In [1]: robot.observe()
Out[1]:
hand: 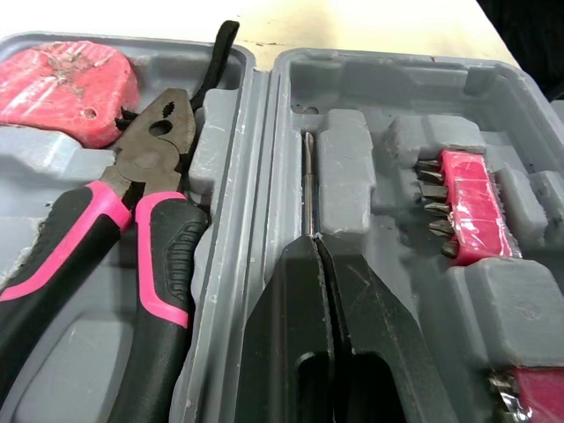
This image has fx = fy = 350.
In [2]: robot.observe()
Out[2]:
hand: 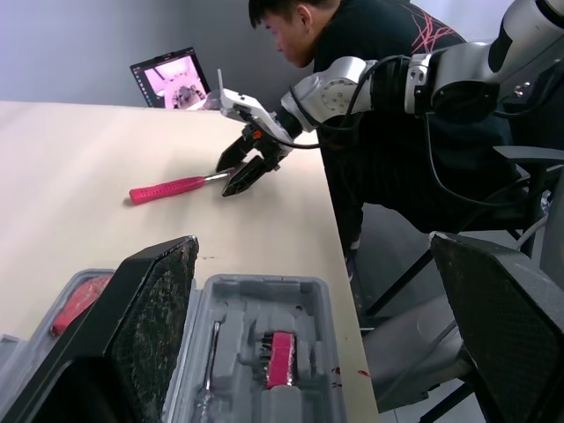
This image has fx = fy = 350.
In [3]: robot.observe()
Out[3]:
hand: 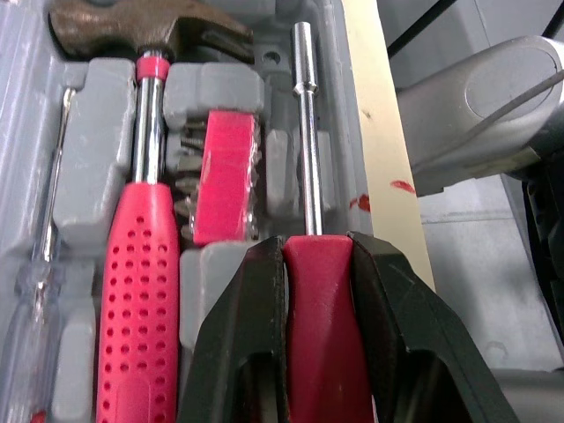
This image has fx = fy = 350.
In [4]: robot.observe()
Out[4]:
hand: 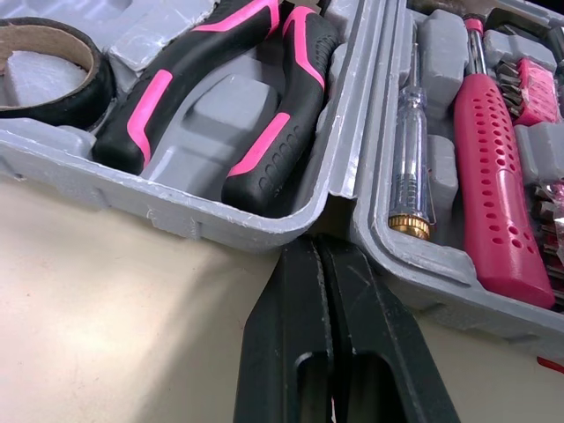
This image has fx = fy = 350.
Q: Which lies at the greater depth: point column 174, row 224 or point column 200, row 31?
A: Point column 200, row 31
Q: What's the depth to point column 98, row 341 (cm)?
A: Approx. 8.3 cm
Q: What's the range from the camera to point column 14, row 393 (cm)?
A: Approx. 7.4 cm
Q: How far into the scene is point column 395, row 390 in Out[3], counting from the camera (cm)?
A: Approx. 6.2 cm
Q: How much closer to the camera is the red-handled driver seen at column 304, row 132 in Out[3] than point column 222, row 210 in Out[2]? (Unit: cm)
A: 33.6 cm
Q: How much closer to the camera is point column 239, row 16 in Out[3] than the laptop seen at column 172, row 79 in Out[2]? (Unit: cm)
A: 89.8 cm
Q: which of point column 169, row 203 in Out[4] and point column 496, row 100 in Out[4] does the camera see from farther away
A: Point column 496, row 100 in Out[4]
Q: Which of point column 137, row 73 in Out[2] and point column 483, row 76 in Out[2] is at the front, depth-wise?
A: Point column 483, row 76 in Out[2]
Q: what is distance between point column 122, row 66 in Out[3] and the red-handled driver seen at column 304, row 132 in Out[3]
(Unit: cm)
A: Approx. 7.0 cm
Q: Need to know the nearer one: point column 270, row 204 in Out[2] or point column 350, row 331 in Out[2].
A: Point column 350, row 331 in Out[2]
